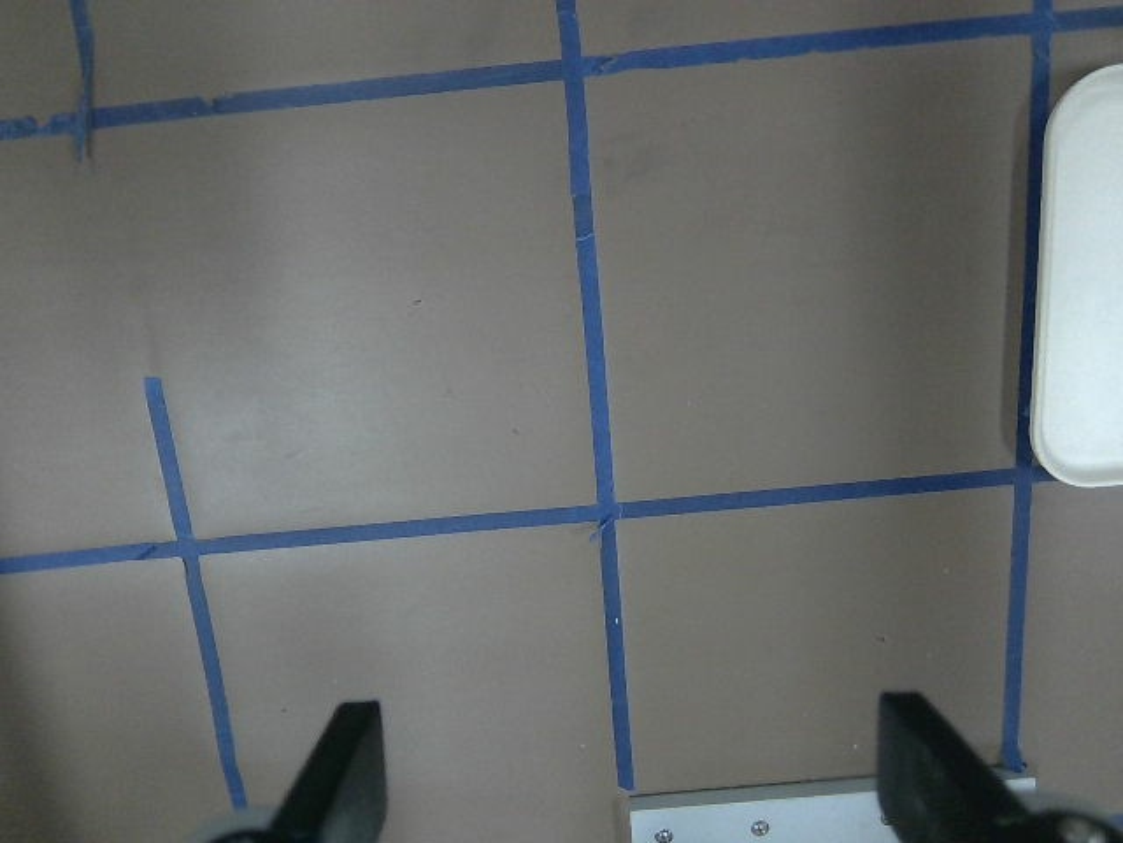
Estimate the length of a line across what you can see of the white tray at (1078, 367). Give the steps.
Actual span ≈ 21.4 cm
Edges: (1077, 85), (1077, 483)
Span in pixels = 483 - 85 = 398 px
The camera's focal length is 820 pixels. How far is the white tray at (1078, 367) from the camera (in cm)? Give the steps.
Depth = focal length · actual span / span in pixels = 820 · 21.4 / 398 = 44.1 cm
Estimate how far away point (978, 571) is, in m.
0.480
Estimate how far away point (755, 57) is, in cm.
41.4
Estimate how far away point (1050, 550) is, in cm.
47.6
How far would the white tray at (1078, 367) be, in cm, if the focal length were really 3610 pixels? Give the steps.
Depth = focal length · actual span / span in pixels = 3610 · 21.4 / 398 = 194.1 cm
